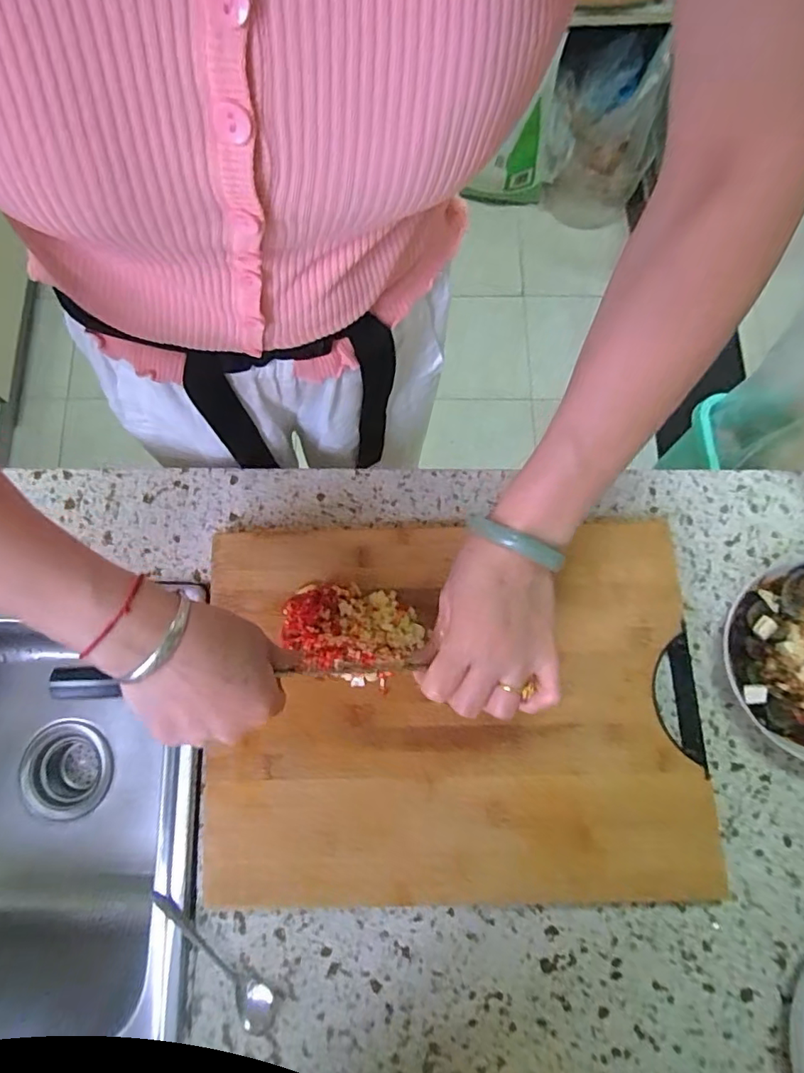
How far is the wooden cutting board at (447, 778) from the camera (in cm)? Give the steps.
Opposite edges: (202, 791), (714, 791)
Actual size across the line of sight ≈ 42.6 cm
Size in the image = 714 - 202 = 512 px
Focal length ≈ 530 px
Distance from the camera = focal length × actual size / size in the image = 530 × 42.6 / 512 = 44.1 cm
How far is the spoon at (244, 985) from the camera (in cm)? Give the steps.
Opposite edges: (155, 890), (261, 1035)
Actual size across the line of sight ≈ 13.6 cm
Size in the image = √((261 - 155)² + (1035 - 890)²) = 180 px
Distance from the camera = focal length × actual size / size in the image = 530 × 13.6 / 180 = 40.0 cm
